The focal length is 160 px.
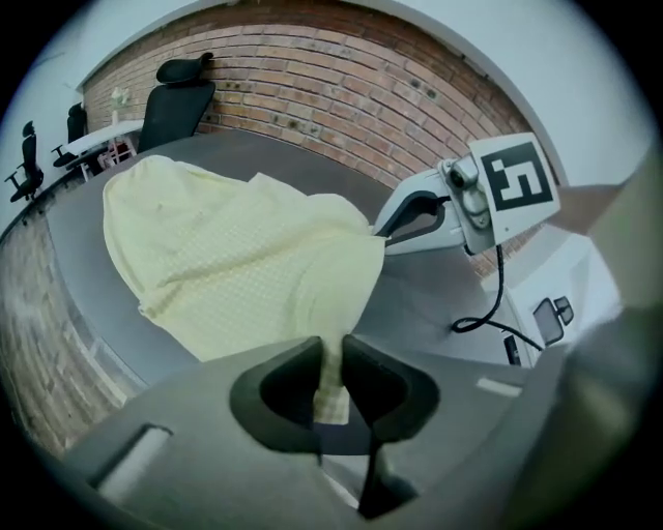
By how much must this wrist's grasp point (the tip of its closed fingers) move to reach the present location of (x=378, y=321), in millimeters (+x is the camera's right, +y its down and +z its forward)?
(52, 23, 78)

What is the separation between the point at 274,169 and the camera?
0.36 meters

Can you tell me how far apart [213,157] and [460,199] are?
0.51 metres

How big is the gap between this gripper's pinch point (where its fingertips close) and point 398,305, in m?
0.14

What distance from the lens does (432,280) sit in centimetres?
30.6

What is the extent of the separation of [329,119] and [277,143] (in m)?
0.24

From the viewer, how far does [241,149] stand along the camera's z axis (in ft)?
1.29

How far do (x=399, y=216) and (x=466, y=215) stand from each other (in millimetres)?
73

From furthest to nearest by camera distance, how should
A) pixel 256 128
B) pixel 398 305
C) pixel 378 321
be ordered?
pixel 256 128, pixel 398 305, pixel 378 321

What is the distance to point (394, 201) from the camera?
0.17 metres

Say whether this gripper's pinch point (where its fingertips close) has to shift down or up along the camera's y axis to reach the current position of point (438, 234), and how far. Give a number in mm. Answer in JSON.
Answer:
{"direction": "up", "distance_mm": 82}

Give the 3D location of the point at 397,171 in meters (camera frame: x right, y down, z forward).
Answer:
(0.291, -0.398, 0.605)

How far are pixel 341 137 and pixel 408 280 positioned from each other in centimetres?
63.1

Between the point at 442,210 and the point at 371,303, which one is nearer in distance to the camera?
the point at 442,210

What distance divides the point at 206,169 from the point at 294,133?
483 mm

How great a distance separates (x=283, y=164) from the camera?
40.5 centimetres

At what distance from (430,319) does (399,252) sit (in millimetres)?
150

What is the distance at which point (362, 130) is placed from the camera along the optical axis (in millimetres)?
522

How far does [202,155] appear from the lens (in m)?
0.29

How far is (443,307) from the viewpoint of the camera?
26.1 cm

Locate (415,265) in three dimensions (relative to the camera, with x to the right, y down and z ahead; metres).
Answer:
(0.183, 0.009, 0.315)

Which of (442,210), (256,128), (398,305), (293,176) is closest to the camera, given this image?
(442,210)

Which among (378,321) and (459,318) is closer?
(378,321)

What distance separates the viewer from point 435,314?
24.0 cm

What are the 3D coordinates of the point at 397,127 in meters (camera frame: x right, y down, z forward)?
(0.264, -0.535, 0.485)

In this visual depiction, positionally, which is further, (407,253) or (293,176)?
(293,176)

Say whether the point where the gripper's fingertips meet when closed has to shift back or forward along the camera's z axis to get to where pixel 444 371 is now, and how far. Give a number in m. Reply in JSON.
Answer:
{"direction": "back", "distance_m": 0.066}
